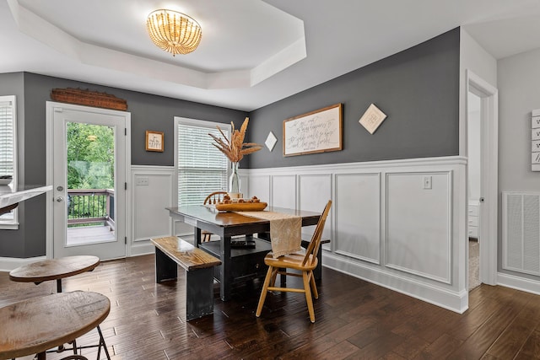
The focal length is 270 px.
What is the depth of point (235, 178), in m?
2.953
